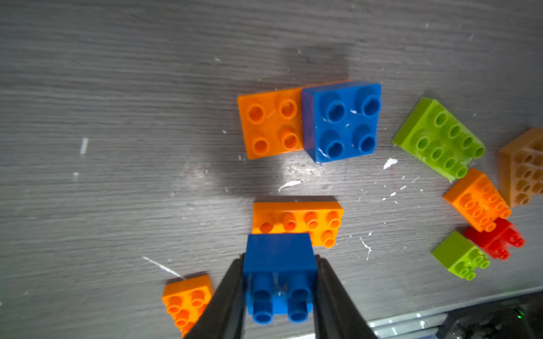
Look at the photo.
Say whether the spot at (x=204, y=120) is located less than 2 inches from the camera that shot this.
No
What's the range from the camera to the orange brick at (x=296, y=219), in inches?
4.9 inches
Can you tell me whether the blue brick at (x=278, y=249) or the spot at (x=151, y=308) is closer to the camera?
The blue brick at (x=278, y=249)
I need to know: is the spot at (x=242, y=176) nearer the camera than the spot at (x=175, y=282) is?
Yes
